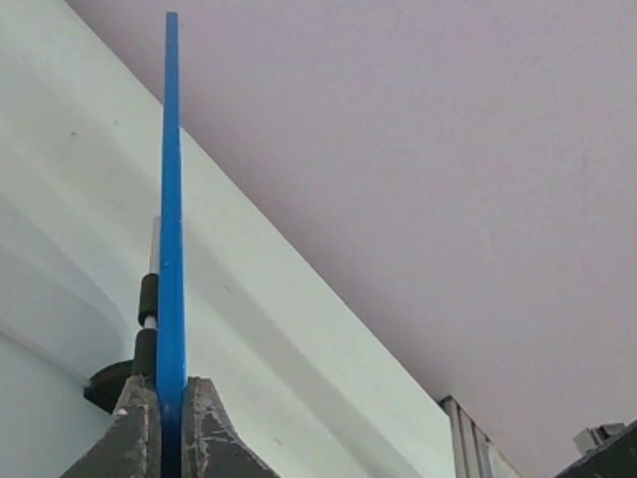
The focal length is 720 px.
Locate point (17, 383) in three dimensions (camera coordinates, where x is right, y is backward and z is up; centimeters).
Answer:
(-15.9, -35.4, -7.6)

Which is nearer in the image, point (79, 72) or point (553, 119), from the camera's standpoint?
point (79, 72)

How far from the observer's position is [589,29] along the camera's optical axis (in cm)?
82.6

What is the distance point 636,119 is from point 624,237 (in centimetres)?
13.1

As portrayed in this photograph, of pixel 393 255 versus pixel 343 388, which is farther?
pixel 393 255

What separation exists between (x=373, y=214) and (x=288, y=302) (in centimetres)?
19.6

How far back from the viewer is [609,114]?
2.782ft

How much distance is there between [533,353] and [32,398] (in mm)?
711

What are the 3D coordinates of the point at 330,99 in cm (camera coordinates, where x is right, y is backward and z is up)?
(0.9, -86.2, 16.0)

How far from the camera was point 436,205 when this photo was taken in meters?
0.888

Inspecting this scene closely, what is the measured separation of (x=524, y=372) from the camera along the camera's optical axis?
942 mm

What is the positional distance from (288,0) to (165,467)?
31.61 inches

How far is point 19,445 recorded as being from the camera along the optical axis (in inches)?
12.90

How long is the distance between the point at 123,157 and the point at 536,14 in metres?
0.461

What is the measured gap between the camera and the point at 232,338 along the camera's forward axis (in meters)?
0.592

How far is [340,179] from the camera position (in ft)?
2.908

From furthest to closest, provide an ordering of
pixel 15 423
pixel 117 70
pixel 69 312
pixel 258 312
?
pixel 117 70, pixel 258 312, pixel 69 312, pixel 15 423

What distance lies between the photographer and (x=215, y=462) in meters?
0.093

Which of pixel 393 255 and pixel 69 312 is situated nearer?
pixel 69 312

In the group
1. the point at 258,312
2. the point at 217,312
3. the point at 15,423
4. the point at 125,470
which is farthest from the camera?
the point at 258,312

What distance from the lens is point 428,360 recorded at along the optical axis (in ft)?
3.107

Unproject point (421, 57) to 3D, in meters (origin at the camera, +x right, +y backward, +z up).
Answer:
(0.107, -0.843, 0.198)

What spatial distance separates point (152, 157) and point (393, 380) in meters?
0.378
